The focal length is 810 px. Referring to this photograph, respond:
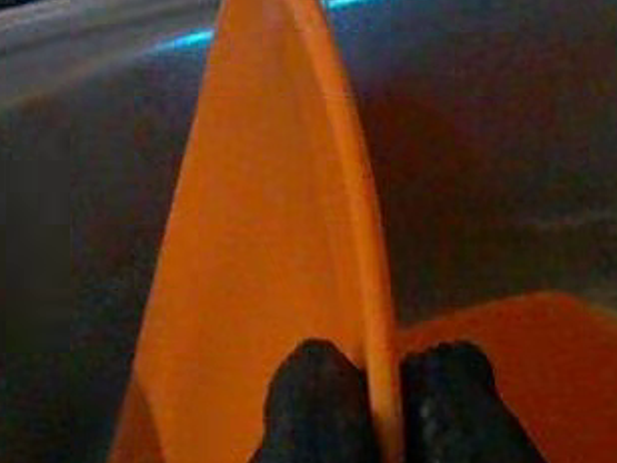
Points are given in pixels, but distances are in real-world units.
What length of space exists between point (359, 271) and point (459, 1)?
24.2 centimetres

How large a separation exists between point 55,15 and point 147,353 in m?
0.195

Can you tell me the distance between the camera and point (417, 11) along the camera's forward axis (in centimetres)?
31.1

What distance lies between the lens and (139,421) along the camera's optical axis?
253 mm

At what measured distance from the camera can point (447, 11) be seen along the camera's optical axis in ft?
1.016

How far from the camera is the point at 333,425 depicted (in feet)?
0.245

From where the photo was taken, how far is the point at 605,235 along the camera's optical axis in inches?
13.71

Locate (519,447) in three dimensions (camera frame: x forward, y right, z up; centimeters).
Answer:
(7.1, 1.9, -2.0)

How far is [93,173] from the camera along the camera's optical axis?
32.6 centimetres

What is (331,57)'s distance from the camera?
109 millimetres

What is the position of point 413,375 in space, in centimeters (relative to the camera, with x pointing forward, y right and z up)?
(8.2, 1.1, -1.5)

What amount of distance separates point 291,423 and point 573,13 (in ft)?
0.873

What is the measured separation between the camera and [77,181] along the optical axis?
0.324m

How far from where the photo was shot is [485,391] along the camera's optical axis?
0.258ft

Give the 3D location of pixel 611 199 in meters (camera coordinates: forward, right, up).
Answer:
(0.338, 0.128, 0.013)
